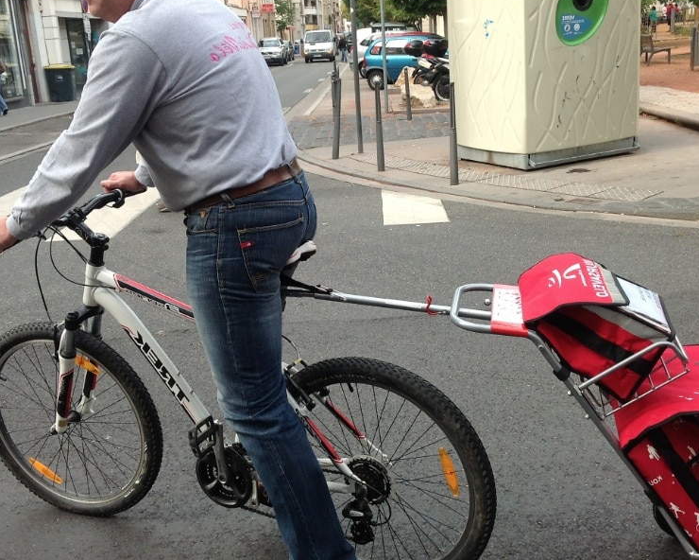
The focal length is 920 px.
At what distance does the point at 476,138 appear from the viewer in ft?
35.8

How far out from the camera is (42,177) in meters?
2.29

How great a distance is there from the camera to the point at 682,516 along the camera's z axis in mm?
2333

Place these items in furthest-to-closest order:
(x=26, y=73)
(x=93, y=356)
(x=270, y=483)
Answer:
(x=26, y=73) > (x=93, y=356) > (x=270, y=483)

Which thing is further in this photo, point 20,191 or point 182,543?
point 20,191

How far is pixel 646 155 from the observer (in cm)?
1071

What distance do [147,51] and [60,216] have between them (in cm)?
61

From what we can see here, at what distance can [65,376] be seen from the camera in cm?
305

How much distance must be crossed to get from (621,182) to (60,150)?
775cm

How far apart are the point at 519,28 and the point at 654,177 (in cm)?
214

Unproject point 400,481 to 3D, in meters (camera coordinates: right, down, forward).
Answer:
(0.16, 0.62, 2.82)

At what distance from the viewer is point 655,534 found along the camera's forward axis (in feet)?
9.58

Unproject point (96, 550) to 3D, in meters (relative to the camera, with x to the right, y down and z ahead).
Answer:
(-0.83, 0.89, 3.04)

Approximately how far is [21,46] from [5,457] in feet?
88.9

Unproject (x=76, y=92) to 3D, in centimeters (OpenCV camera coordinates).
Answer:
(-909, -626, 3098)

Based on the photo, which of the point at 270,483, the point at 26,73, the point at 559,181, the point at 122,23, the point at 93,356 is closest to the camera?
the point at 122,23

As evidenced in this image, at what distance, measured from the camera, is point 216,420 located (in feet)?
9.24

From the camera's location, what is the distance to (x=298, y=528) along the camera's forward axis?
2535mm

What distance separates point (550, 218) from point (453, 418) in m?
5.65

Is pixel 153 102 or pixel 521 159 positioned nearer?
pixel 153 102

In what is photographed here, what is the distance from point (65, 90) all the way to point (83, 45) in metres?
3.75

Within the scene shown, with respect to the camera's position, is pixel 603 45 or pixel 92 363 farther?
pixel 603 45

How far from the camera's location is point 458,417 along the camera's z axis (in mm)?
2505
